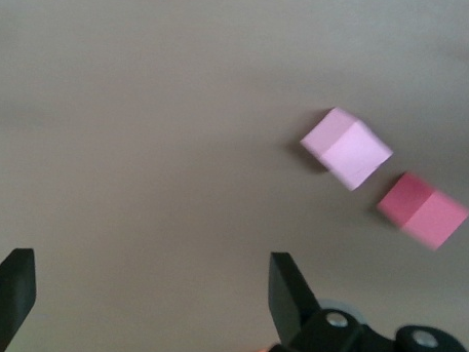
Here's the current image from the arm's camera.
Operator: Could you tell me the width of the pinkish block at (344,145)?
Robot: 0.083 metres
